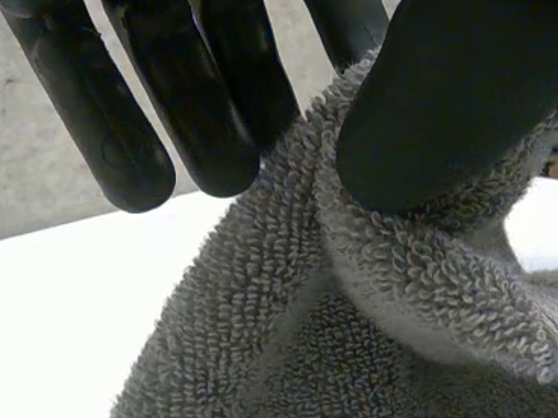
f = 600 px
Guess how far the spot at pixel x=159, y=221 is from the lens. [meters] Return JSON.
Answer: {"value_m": 0.688}
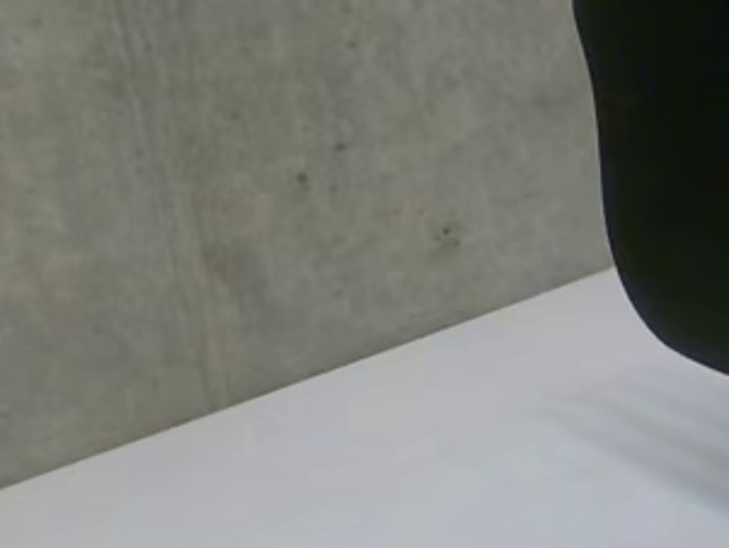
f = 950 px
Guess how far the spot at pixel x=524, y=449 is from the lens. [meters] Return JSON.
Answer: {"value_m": 0.610}
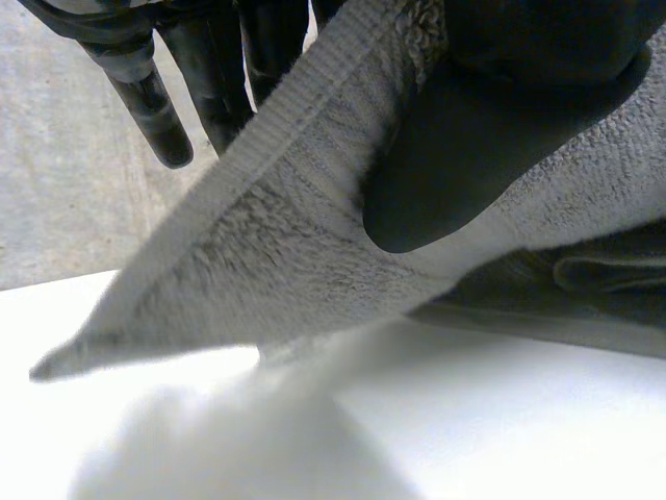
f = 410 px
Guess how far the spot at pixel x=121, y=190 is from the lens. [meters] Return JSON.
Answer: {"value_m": 0.524}
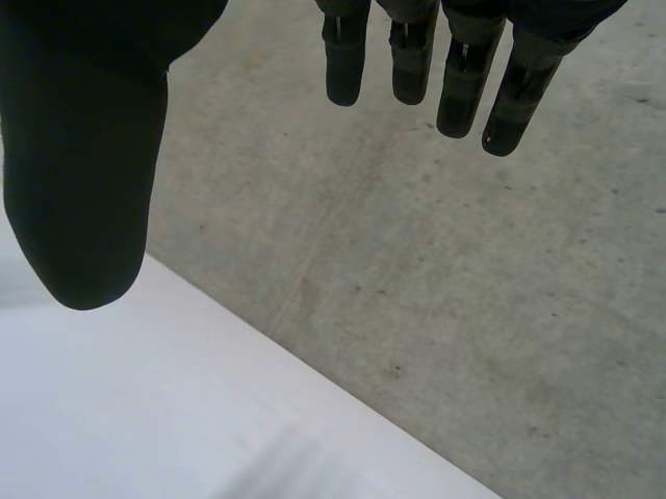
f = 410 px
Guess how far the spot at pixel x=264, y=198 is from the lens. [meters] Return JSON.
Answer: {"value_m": 0.711}
